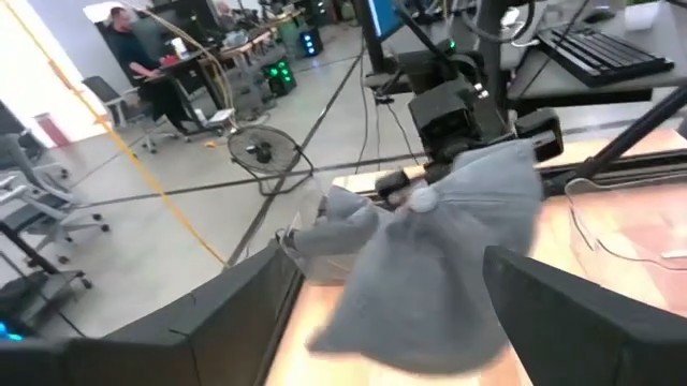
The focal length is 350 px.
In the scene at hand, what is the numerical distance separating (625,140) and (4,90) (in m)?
6.635

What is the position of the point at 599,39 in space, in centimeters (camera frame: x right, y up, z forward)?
(68.7, 42.8, 93.2)

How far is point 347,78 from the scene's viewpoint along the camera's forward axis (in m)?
4.976

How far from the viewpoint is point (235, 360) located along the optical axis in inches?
2.91

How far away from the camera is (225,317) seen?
0.227 feet

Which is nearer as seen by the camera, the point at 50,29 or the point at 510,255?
the point at 510,255

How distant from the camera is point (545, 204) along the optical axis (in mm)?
638

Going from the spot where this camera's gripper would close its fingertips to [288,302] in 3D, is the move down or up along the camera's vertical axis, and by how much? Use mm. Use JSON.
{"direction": "down", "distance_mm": 170}

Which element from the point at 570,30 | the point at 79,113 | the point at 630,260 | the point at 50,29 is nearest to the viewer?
the point at 630,260

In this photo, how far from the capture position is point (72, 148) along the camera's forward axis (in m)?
5.497

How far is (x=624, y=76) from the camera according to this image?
2.512 ft

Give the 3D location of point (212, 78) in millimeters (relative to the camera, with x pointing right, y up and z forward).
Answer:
(-1782, 1563, 4583)

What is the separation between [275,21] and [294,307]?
5659 mm

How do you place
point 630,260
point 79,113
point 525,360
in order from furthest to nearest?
point 79,113 > point 630,260 > point 525,360

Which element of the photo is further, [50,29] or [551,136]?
[50,29]

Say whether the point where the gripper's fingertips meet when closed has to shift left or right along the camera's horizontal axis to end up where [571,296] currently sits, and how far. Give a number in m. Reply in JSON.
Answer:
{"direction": "right", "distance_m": 0.035}

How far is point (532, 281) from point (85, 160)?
6384 millimetres

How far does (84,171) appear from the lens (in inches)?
191.86

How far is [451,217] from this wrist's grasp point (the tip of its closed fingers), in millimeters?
83

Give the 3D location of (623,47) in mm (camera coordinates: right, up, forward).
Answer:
(680, 366, 844)

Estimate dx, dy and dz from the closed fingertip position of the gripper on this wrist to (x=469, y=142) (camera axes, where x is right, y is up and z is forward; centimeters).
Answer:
(11.1, 7.3, 23.1)

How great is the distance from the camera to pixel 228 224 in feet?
8.835

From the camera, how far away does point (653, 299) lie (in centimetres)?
44.1

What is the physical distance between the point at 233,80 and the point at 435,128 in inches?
203.42

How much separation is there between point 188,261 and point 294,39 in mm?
4519

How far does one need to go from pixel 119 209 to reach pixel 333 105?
261.6cm

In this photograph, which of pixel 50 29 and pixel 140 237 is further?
pixel 50 29
